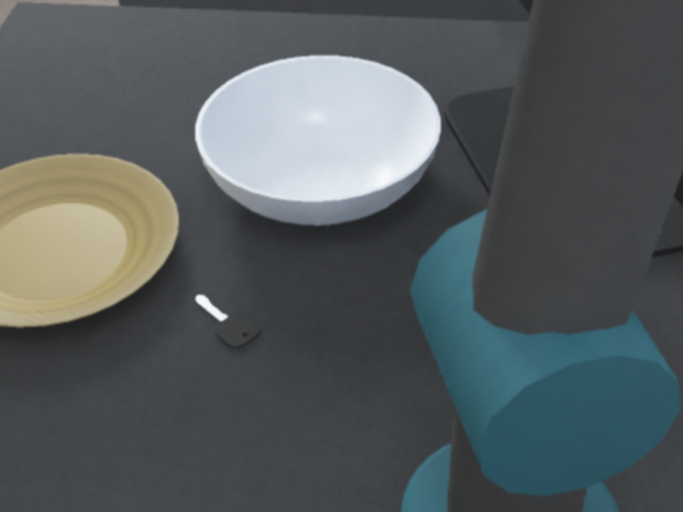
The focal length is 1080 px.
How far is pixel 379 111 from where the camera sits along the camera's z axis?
884 mm

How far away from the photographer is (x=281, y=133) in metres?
0.89

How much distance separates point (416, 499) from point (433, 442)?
0.07m

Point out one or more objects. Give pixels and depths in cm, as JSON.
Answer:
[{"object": "bowl", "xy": [318, 138], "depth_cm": 89.1}, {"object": "plate", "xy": [50, 240], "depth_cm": 80.7}, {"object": "key", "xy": [233, 326], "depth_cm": 74.1}]

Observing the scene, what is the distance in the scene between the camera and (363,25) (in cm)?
103.0

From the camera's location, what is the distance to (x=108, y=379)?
0.71 meters

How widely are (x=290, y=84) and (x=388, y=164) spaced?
11.0 cm

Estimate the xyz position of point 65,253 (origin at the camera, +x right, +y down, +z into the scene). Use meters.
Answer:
(-0.206, -0.001, 0.796)

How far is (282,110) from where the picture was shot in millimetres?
893

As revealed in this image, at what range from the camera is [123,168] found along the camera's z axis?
845mm

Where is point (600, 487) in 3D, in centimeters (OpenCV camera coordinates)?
(14.0, 12.5, 60.8)

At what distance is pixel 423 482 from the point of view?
61.2cm

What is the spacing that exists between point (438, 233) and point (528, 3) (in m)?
0.23

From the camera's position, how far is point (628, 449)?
48.7 cm
